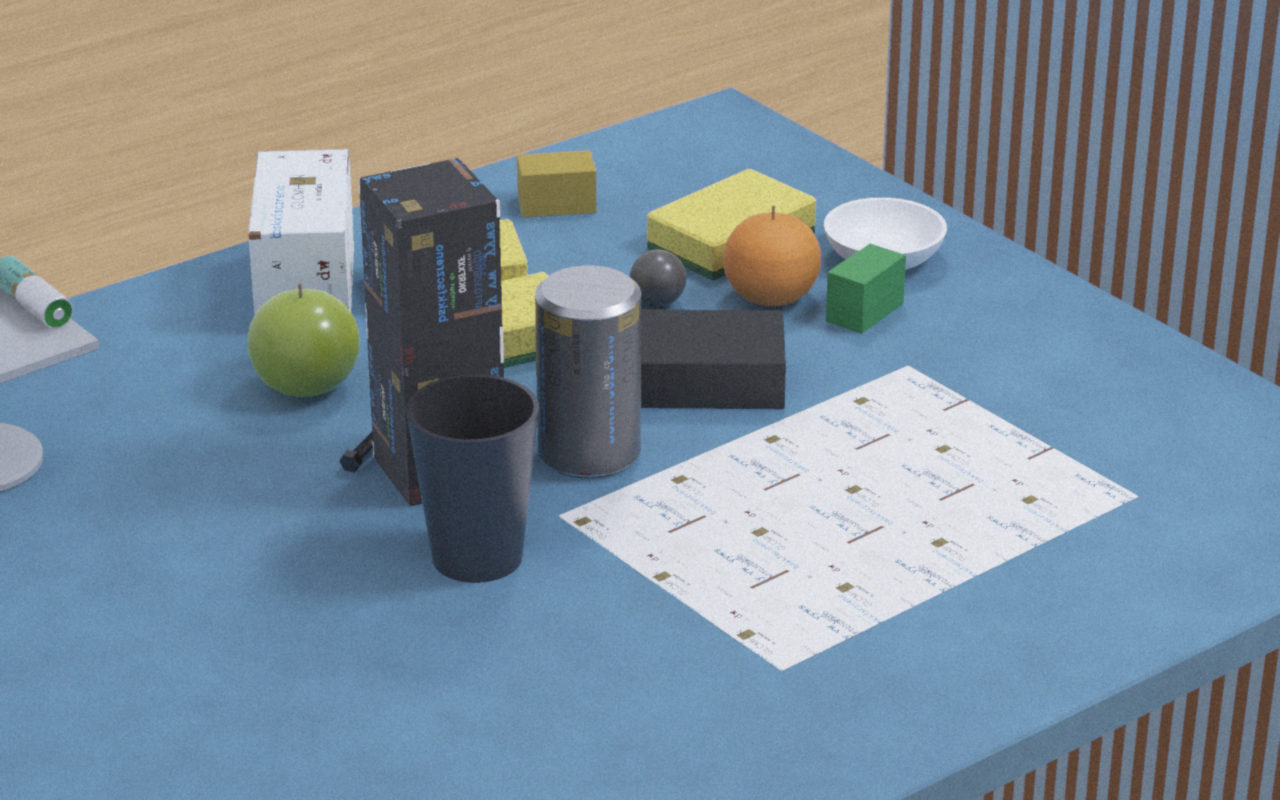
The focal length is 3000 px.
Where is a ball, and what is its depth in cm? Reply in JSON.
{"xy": [659, 277], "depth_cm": 207.0}
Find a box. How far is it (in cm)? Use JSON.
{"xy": [713, 359], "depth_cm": 196.2}
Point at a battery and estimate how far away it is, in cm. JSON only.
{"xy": [34, 293], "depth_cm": 185.9}
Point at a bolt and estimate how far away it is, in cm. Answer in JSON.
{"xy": [356, 455], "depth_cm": 190.4}
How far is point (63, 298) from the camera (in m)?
1.853
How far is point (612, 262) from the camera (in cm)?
215.2
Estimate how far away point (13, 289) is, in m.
1.875
